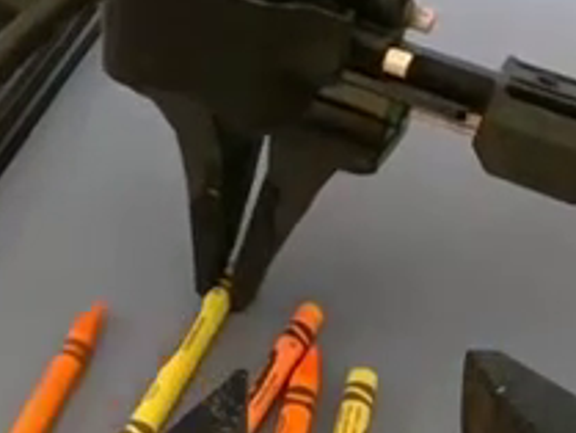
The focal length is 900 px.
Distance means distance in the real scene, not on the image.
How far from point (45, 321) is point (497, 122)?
159 millimetres

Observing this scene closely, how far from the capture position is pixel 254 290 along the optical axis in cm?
28.5

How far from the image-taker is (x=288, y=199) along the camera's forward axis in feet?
0.865

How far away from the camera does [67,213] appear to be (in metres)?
0.334

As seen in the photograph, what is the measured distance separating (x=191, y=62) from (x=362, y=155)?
0.198 ft

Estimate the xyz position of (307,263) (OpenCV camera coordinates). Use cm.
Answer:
(0.6, 1.6, 30.0)

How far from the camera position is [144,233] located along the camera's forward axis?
32.1 cm

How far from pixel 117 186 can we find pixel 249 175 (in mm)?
81

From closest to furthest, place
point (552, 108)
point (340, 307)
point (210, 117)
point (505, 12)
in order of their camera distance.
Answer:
point (552, 108) < point (210, 117) < point (340, 307) < point (505, 12)

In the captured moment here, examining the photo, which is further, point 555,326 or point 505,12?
point 505,12

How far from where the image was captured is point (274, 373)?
0.256 m

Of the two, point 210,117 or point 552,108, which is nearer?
point 552,108

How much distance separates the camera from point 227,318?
28.6cm

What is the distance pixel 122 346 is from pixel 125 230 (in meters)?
0.056

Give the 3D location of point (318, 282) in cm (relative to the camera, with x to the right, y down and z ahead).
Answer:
(1.0, 2.2, 29.2)

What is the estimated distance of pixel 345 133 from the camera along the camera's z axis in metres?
0.243

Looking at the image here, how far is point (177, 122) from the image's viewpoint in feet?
0.846
